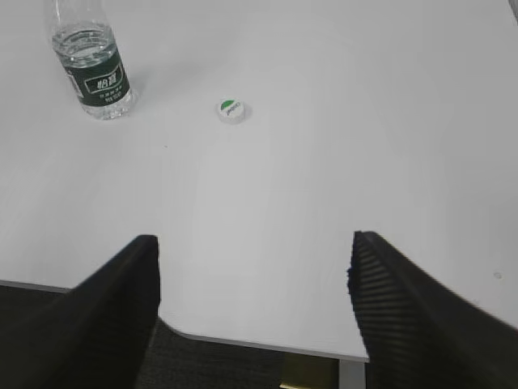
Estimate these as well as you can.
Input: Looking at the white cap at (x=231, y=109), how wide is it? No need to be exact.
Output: Roughly 3 centimeters.
